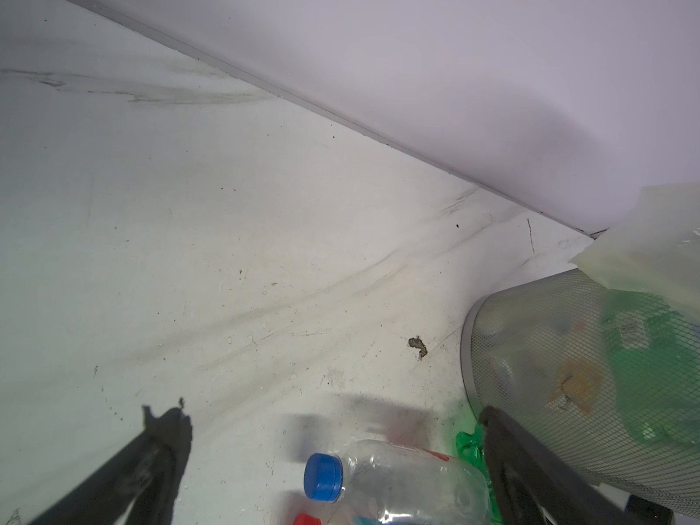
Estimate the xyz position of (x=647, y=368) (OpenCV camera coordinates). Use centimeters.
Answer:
(24.7, 8.2, 25.5)

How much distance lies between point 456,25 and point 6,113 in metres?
0.419

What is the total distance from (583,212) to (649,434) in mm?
535

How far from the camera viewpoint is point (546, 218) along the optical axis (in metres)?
0.635

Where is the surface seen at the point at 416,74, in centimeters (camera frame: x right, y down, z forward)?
(8.4, -22.4, 37.5)

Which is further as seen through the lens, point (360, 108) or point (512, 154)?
point (512, 154)

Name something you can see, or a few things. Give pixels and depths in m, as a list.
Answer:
- thin bag (676, 237): 0.234 m

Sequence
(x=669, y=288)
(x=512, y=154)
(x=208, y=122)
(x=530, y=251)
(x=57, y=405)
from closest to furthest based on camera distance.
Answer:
(x=57, y=405) → (x=669, y=288) → (x=208, y=122) → (x=512, y=154) → (x=530, y=251)

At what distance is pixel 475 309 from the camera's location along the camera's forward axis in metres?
0.433

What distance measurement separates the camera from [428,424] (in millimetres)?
352

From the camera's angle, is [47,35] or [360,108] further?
[360,108]

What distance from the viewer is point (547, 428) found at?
321 millimetres

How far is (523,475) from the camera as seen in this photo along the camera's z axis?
0.079 m

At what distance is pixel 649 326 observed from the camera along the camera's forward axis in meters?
0.256

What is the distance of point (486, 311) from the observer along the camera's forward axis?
1.353 ft

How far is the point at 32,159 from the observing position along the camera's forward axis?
224 mm

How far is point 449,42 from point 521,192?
36.1 cm

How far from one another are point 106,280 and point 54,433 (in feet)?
0.334
